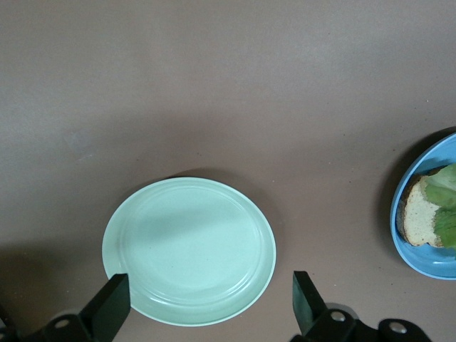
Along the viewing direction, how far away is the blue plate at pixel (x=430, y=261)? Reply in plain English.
It's roughly 355 millimeters from the lens.
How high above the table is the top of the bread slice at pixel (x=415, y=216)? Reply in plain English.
It reaches 20 millimeters.
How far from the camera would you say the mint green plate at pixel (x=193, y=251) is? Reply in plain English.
Depth: 340 millimeters.
